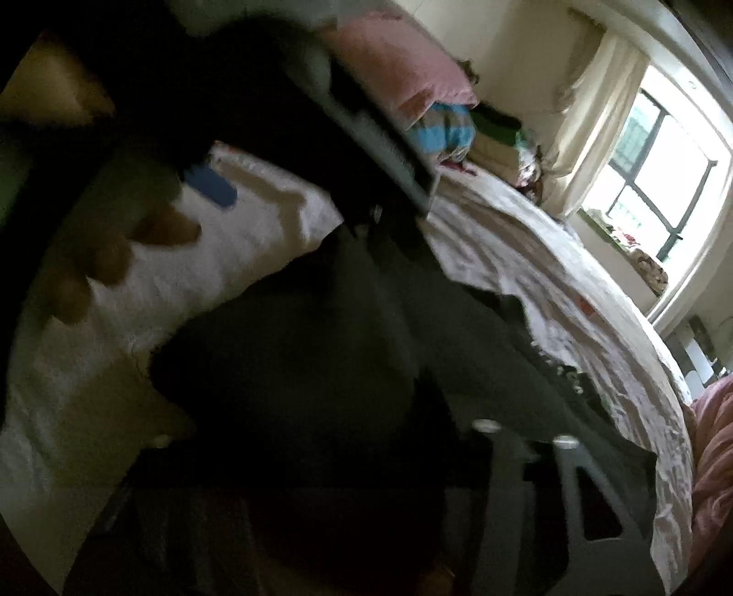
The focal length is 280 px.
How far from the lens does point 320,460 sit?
3.18 inches

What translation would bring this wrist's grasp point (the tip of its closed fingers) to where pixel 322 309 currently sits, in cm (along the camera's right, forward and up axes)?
(-2.1, 0.4, 3.3)

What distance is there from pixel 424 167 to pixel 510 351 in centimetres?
14.9

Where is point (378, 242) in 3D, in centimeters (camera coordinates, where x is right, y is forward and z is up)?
(1.0, 19.8, 4.2)

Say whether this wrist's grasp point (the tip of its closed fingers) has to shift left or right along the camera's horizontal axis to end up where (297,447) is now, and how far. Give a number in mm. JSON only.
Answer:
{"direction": "left", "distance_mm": 23}

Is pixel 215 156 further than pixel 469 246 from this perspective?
No

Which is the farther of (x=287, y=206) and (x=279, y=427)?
(x=287, y=206)

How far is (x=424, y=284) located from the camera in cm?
18.9

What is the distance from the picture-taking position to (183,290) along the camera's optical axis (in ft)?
0.45

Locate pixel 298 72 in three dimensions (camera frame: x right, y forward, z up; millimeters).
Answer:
(-15, 46, 52)

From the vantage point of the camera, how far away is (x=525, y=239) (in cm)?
44.1

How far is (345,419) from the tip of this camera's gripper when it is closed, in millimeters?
37

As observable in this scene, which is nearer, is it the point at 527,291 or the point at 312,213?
the point at 312,213

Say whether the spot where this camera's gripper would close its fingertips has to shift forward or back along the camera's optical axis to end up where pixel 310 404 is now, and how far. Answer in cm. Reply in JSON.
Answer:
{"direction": "back", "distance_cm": 3.5}

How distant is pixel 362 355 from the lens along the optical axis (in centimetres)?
12.0

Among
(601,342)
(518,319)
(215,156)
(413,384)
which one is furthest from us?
(601,342)

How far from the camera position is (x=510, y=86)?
5.568 ft

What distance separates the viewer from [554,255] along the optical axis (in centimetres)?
46.8

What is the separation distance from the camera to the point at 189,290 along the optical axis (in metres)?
0.14

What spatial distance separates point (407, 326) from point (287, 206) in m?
0.15

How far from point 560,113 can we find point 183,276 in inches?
110.63

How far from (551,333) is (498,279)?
0.10 meters

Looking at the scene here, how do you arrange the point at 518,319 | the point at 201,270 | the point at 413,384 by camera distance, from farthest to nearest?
1. the point at 518,319
2. the point at 201,270
3. the point at 413,384

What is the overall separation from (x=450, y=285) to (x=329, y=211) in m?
0.13

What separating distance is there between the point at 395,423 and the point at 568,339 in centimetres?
32.2

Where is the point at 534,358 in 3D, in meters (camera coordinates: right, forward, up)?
(0.141, 0.198, -0.047)

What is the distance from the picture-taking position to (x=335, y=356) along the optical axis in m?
0.12
